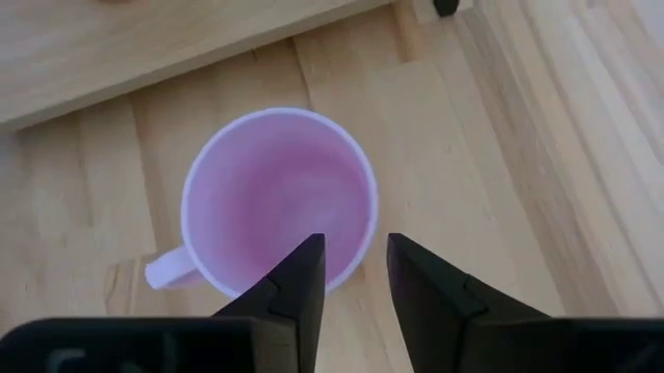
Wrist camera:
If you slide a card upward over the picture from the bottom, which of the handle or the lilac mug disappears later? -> the lilac mug
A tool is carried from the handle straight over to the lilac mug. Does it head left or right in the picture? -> right
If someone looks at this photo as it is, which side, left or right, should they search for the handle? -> left
